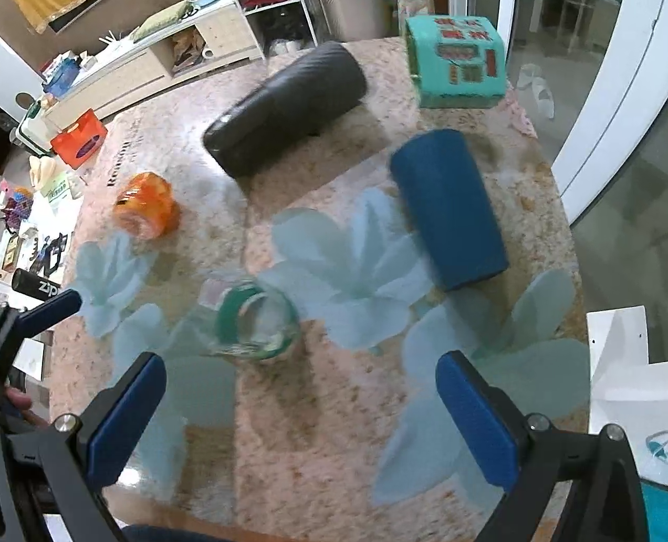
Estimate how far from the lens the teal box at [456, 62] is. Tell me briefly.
Measured from the camera, the teal box at [456, 62] is 23.1 cm away.

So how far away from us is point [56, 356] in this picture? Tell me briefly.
The range from the camera to point [56, 356] is 30.9 cm.

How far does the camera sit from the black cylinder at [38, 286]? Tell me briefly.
Relative to the camera, the black cylinder at [38, 286] sits at a depth of 55.6 cm.

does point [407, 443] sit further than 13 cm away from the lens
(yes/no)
yes

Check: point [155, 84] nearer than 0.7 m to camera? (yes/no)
no

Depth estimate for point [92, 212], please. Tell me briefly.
Along the camera's viewing axis, point [92, 212] is 36.8 cm out.

